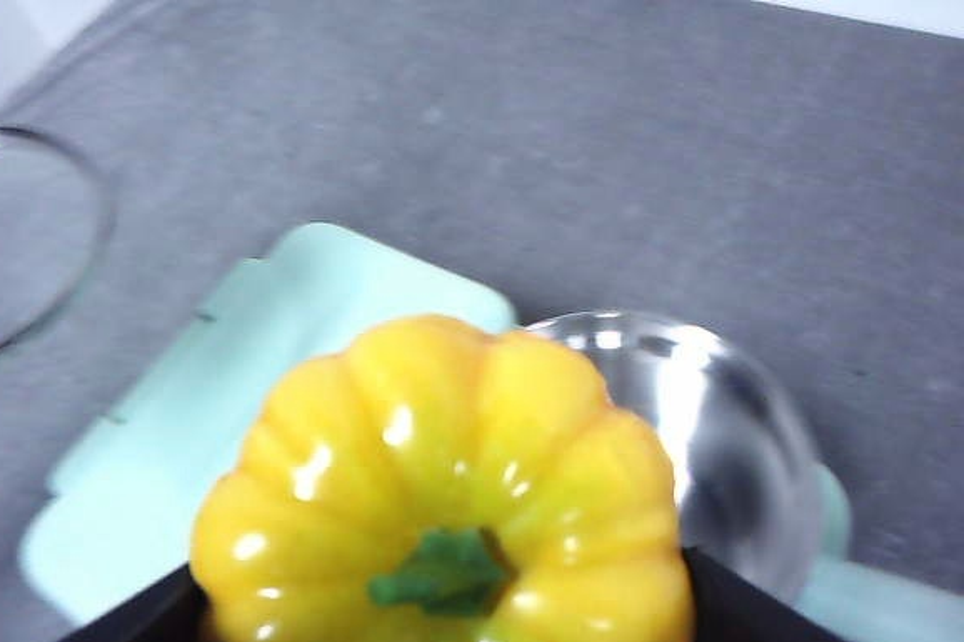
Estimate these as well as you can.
To aim at the yellow-orange pumpkin, must I shift up or down in what my camera sees?
up
